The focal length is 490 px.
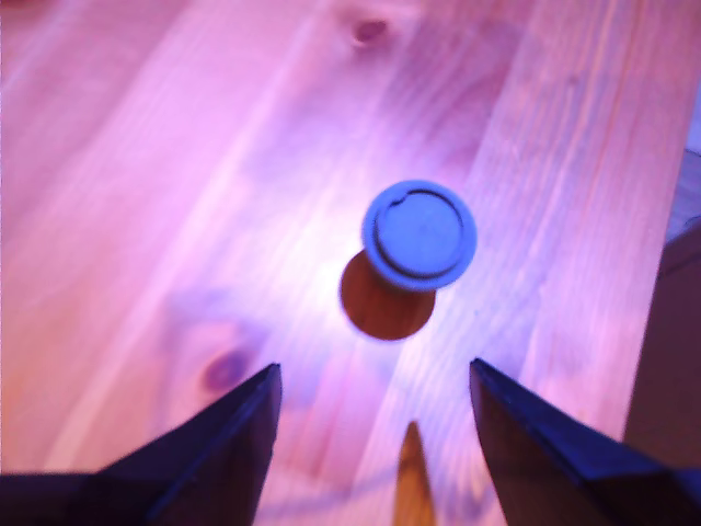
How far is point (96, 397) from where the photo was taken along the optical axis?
0.155 meters

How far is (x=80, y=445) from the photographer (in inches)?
5.94

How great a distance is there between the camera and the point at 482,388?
0.112 m

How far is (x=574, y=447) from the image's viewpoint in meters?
0.083

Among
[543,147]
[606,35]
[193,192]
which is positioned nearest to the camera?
[193,192]

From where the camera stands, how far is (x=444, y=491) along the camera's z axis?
16.2 cm

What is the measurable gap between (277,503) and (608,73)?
220 millimetres

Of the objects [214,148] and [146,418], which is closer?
[146,418]

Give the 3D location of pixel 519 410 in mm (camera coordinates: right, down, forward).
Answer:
(32, 28, 97)

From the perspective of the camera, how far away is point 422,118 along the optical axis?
0.201 metres

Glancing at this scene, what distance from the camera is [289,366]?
0.166 m

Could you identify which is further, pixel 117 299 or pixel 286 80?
pixel 286 80

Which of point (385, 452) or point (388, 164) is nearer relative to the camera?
point (385, 452)

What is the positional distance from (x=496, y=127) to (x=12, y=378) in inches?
7.70

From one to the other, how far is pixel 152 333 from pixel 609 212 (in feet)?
0.587

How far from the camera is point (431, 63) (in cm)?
21.0

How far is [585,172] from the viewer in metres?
0.204

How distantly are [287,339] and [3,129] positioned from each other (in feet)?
0.414

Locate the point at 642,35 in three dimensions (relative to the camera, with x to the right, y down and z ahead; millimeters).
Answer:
(134, -108, 230)

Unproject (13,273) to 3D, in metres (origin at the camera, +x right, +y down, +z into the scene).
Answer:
(-0.111, 0.002, 0.163)

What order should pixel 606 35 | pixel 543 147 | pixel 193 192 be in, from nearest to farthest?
pixel 193 192 → pixel 543 147 → pixel 606 35

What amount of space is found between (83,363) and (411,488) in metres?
0.112
